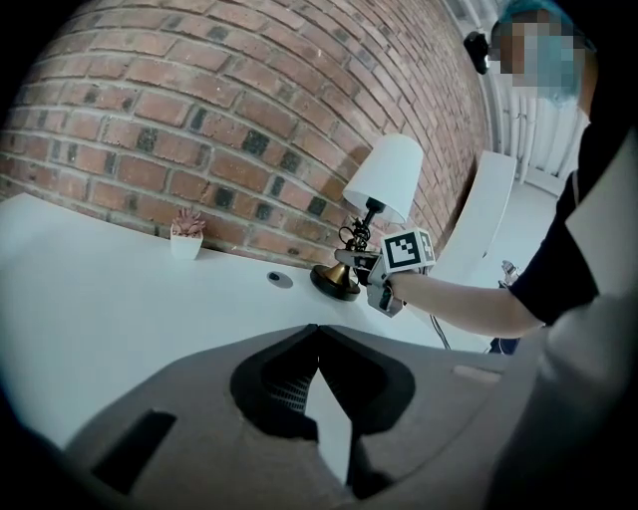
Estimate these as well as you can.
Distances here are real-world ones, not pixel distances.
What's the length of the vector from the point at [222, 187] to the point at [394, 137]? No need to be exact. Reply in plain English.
Going straight from the point at [222, 187] to the point at [394, 137] covers 14 inches.

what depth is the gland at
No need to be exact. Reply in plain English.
I can't find the gland in this picture.

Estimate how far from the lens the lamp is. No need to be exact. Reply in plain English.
From the lens, the lamp is about 10 inches away.

